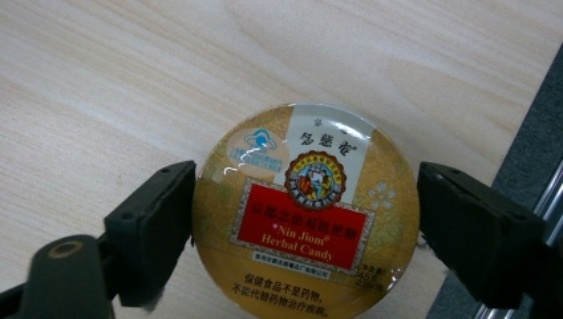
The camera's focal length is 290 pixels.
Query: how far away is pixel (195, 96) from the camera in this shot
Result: 10.9 cm.
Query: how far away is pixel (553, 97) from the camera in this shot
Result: 72.0 cm.
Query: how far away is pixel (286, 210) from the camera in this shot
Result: 8.8 cm.
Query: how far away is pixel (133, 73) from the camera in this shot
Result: 10.9 cm.
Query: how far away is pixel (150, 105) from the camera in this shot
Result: 11.0 cm.
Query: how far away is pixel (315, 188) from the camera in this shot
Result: 8.7 cm.
